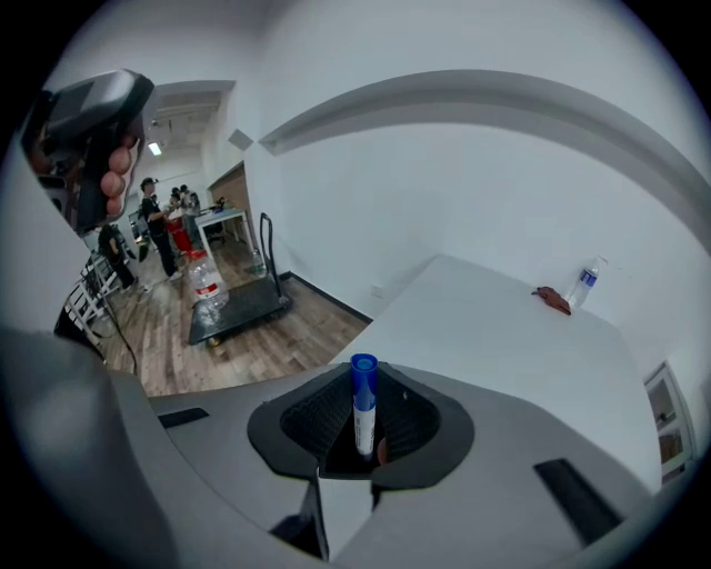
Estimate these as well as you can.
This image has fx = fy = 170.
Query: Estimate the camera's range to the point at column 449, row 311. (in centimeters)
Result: It's roughly 39.5 centimeters from the lens.
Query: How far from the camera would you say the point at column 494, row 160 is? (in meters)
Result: It's 0.418 meters away.
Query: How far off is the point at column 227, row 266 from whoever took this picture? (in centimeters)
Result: Close to 196.6 centimeters.
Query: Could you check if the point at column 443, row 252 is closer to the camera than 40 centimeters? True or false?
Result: false
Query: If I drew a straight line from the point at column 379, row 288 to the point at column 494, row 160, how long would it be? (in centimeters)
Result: 85.9 centimeters
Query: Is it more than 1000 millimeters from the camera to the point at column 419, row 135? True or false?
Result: false
